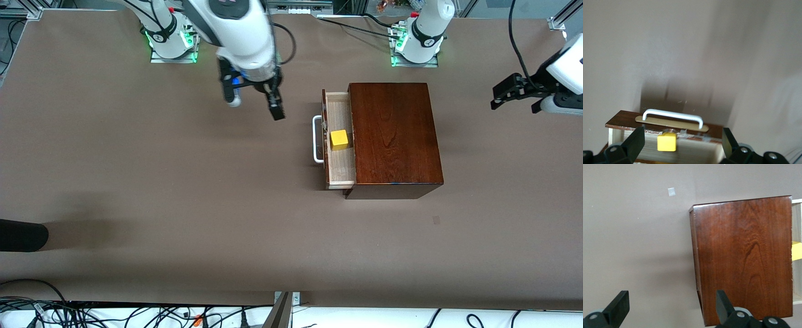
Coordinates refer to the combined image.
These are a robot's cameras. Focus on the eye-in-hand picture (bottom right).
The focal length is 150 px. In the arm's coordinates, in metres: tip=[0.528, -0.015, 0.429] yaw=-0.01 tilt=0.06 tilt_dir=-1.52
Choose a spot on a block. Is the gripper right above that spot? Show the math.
Block: pixel (797, 251)
Going straight down, the gripper lands at: (678, 237)
Offset right in the picture ≈ 0.351 m
Offset up in the picture ≈ -0.023 m
Picture right, in the arm's axes = (cos(yaw), sin(yaw)) = (cos(-0.01), sin(-0.01)) = (1.000, -0.010)
Picture up, in the arm's axes = (-sin(yaw), cos(yaw)) = (0.010, 1.000)
Move = offset right × picture right + offset up × picture up = 0.351 × (1.000, -0.010) + (-0.023) × (0.010, 1.000) = (0.351, -0.027) m
Target = tip + move = (0.528, -0.015) + (0.351, -0.027) = (0.879, -0.042) m
Length of the move = √(0.351² + (-0.027)²) = 0.352 m
Lined up (within 0.02 m)? 0.352 ≥ 0.02, so no
